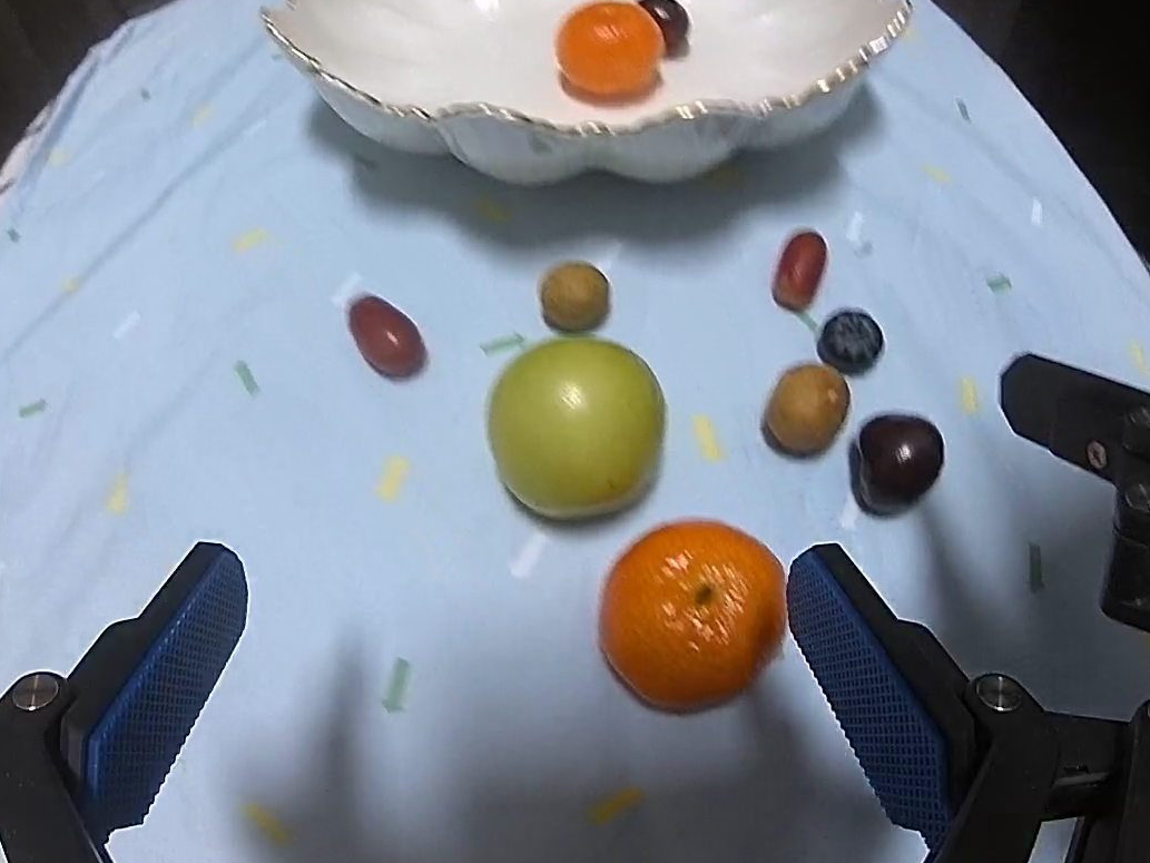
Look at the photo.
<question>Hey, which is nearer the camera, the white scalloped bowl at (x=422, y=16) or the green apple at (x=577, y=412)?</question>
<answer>The green apple</answer>
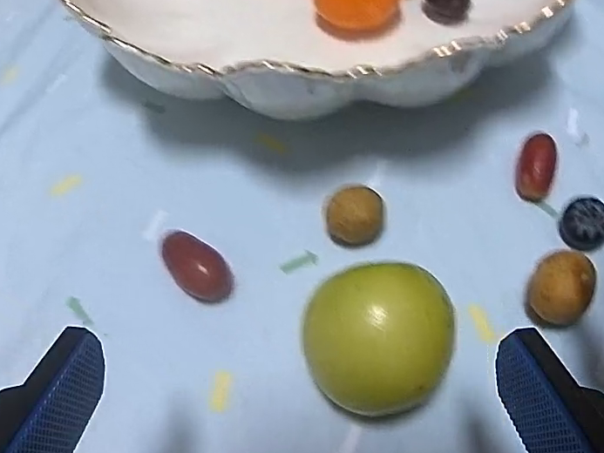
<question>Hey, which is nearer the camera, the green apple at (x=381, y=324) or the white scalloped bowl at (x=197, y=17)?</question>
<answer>The green apple</answer>
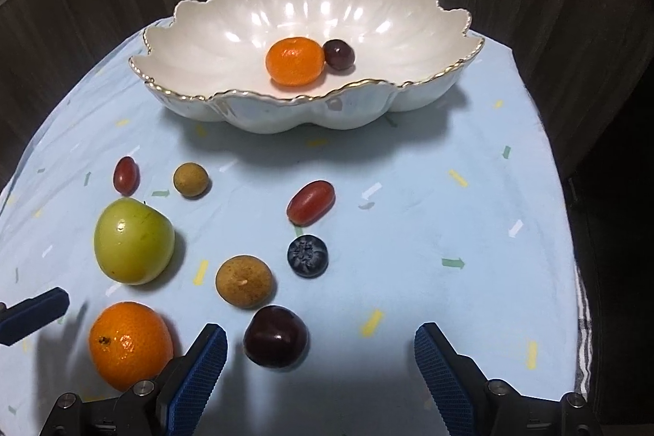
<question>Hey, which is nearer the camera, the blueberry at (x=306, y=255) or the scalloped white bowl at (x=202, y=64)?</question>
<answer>The blueberry</answer>
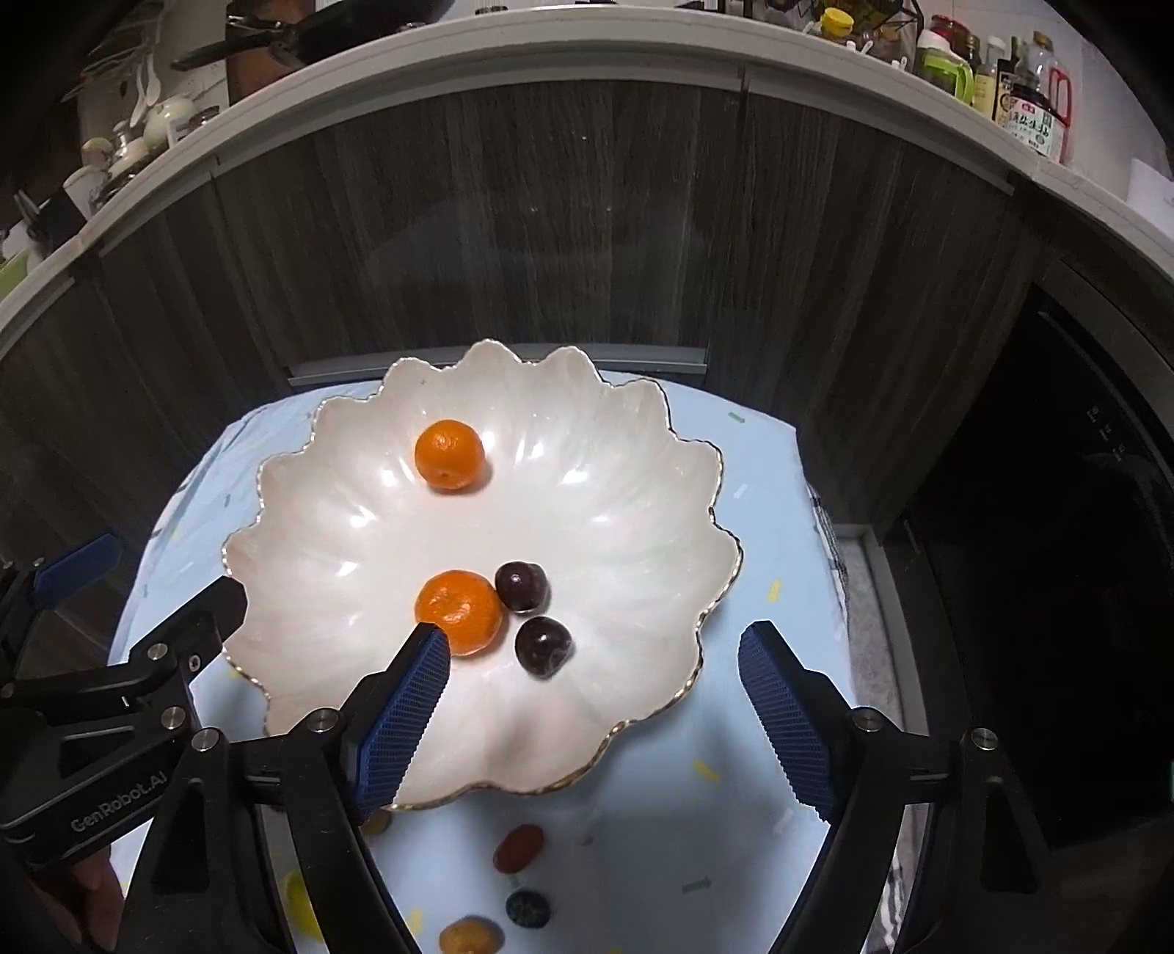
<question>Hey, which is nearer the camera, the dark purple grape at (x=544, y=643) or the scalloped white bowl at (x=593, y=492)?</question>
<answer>The dark purple grape</answer>
